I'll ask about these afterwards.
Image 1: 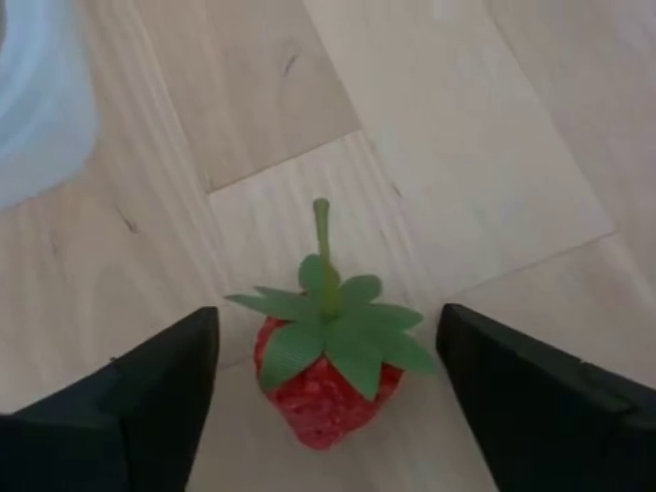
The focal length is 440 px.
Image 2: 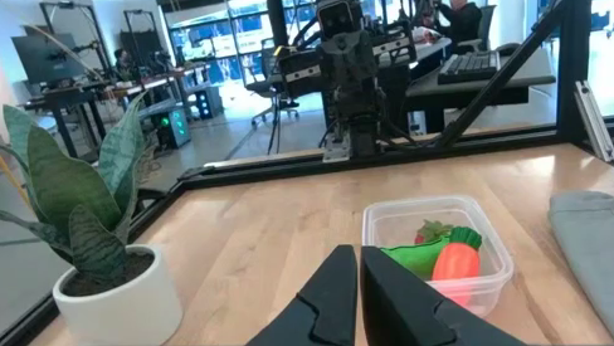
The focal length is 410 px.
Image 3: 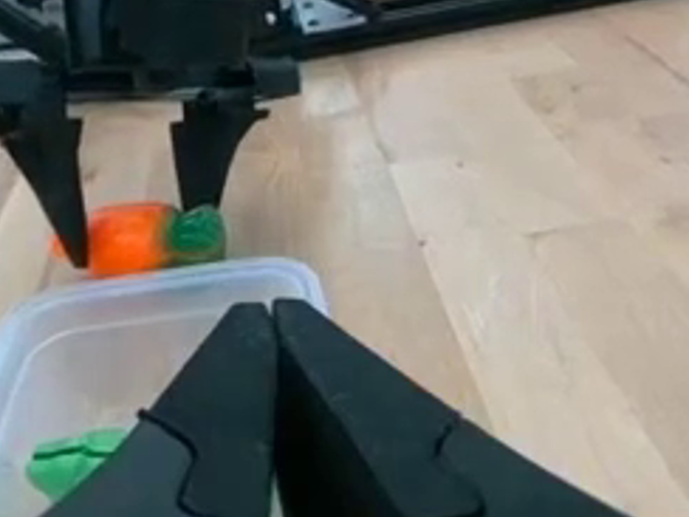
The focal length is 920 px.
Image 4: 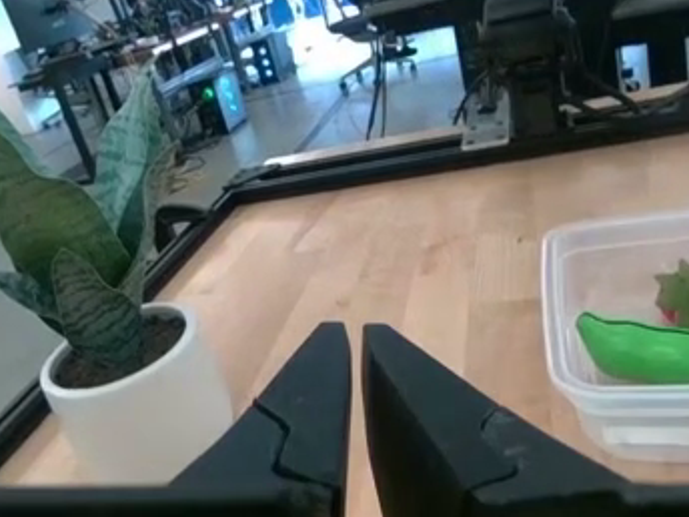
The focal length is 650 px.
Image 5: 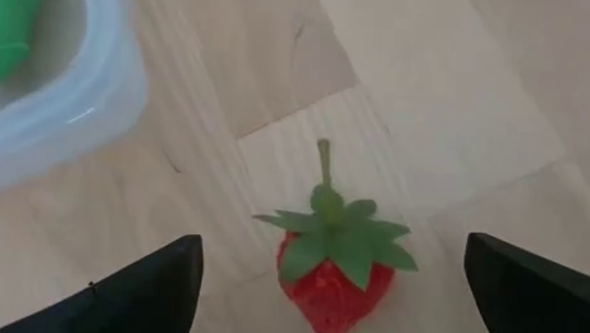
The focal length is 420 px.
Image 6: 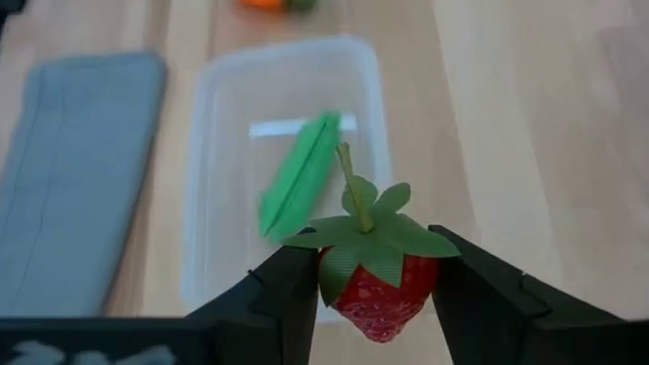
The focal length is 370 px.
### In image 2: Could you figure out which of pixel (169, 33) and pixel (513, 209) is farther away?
Pixel (169, 33)

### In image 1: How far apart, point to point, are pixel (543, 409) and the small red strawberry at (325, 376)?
~35 mm

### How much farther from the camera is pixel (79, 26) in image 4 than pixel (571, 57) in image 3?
3818 mm

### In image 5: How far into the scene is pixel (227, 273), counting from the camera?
~128 mm

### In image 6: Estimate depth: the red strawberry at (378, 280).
~82 mm

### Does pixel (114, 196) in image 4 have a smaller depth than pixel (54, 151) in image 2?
No

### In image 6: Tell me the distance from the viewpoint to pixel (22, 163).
~295 mm

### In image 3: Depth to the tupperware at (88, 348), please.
~333 mm

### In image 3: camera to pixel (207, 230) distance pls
~419 mm

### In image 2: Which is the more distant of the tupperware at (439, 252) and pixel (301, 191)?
Pixel (301, 191)

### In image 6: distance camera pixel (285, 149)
~268 mm

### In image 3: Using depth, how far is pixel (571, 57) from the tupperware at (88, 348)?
~381 mm

